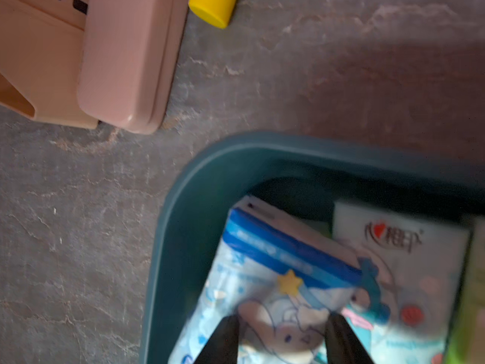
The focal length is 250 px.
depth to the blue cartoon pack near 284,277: 9.1 cm
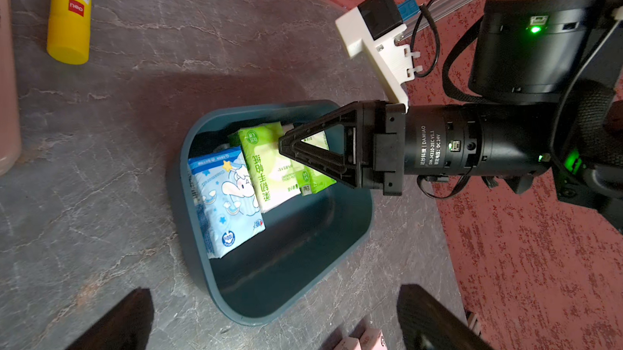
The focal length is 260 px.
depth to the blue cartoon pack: 20.1 cm
